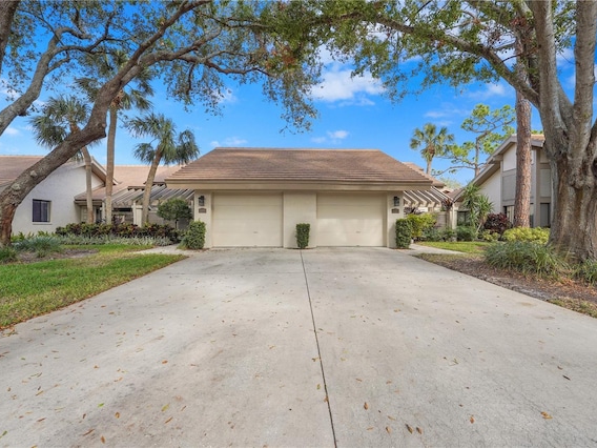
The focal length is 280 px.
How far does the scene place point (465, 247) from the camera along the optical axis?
40.0 ft

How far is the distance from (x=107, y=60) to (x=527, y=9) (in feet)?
52.3

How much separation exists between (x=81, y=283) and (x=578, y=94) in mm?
10988

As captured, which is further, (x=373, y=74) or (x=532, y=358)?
(x=373, y=74)

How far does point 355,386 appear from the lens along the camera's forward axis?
2419mm

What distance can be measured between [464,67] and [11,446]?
10614 millimetres

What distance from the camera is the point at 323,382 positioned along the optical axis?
248 centimetres

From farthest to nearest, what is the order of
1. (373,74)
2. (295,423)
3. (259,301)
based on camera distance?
(373,74) > (259,301) > (295,423)

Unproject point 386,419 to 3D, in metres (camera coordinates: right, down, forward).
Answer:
(0.63, 1.41, 2.04)

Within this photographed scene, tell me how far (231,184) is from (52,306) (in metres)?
7.70

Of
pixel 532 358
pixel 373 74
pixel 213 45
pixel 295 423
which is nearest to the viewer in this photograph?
pixel 295 423

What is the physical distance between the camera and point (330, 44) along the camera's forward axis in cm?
838

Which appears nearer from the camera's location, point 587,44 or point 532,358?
point 532,358

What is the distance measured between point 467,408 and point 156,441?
7.31 ft

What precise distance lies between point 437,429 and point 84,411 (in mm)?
2570

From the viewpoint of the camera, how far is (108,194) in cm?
1598

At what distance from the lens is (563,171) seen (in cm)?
647

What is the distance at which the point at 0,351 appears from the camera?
3.08m

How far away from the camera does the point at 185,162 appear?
1692cm

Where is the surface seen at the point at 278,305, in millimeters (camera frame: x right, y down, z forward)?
(-327, 1308, 4556)

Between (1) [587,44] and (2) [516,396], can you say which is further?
(1) [587,44]

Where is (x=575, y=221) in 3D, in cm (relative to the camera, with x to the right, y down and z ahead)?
(634, -6, 639)

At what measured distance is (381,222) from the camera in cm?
1268
